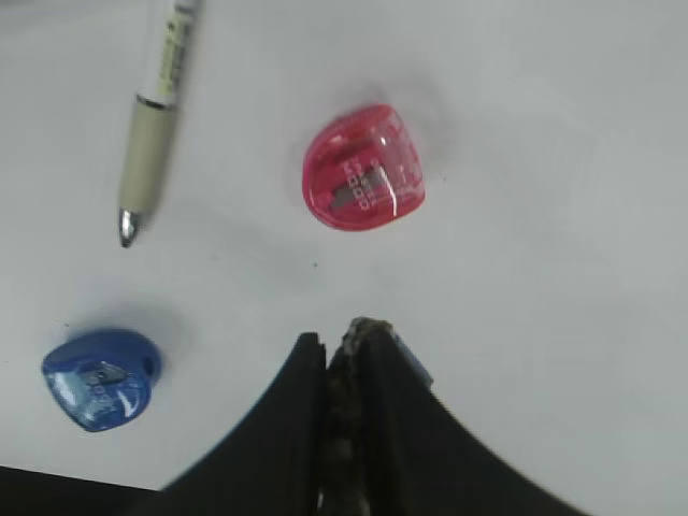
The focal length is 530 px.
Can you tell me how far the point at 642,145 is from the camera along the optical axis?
19.3cm

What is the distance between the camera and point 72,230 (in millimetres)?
197

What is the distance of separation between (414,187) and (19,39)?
0.135 metres

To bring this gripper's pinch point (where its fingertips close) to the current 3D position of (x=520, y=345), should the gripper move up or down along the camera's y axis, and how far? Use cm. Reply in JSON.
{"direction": "down", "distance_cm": 2.1}

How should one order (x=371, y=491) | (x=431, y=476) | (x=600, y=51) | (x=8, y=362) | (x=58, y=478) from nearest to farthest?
(x=431, y=476) → (x=371, y=491) → (x=600, y=51) → (x=8, y=362) → (x=58, y=478)

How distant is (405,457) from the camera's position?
0.072m

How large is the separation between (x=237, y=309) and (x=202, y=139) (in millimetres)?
71

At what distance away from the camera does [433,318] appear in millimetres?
222

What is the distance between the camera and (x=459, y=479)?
66 mm

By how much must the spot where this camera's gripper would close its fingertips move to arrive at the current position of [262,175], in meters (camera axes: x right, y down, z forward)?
(-0.029, -0.048, 0.070)

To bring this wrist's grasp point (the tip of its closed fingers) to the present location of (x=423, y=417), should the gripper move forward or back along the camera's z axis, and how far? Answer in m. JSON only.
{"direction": "back", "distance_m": 0.039}

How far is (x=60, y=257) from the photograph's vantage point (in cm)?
20.2

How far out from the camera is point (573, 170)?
0.196 m

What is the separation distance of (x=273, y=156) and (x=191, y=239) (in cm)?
4.6

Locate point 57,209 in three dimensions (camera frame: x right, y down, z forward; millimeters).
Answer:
(-105, -10, 193)

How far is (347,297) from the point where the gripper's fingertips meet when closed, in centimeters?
9.4

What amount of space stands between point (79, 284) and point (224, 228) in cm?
6.2

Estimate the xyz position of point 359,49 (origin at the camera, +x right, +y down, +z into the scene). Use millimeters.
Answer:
(4, -61, 173)

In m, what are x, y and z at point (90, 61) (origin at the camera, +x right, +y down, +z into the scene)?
(-0.082, -0.056, 0.171)

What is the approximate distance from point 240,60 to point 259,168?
0.121 feet

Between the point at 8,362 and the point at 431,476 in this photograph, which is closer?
the point at 431,476

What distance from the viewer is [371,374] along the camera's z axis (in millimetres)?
98

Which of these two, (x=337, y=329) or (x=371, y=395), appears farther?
(x=337, y=329)

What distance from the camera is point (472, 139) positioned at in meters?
0.189

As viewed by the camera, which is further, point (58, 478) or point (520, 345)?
point (58, 478)

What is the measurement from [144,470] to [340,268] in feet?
0.463

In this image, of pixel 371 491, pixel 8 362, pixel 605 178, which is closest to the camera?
pixel 371 491
